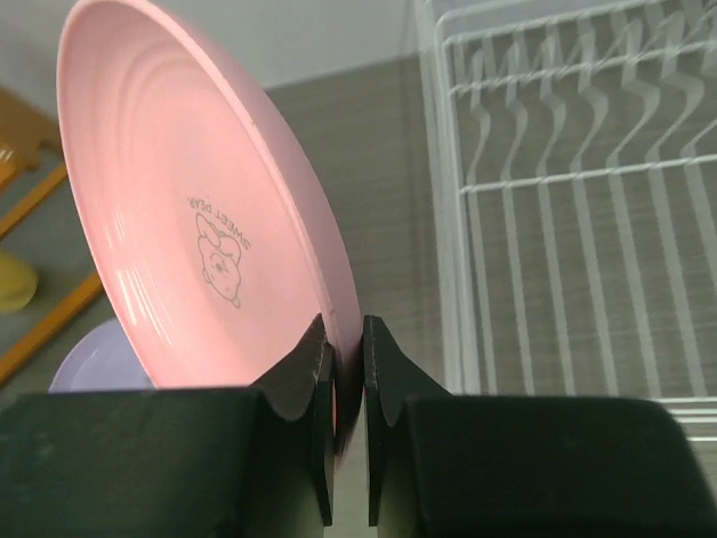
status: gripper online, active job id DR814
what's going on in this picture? a dark two-fingered gripper is holding a pink plate with a little cartoon bear on it, next to a white wire rack on a grey surface.
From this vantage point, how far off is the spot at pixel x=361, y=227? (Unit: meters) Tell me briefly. The camera is separated from the spot at pixel x=361, y=227 by 0.451 meters.
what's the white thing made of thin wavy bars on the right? a white wire rack
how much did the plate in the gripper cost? i can't tell its price from a photo.
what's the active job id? the active job id is DR814.
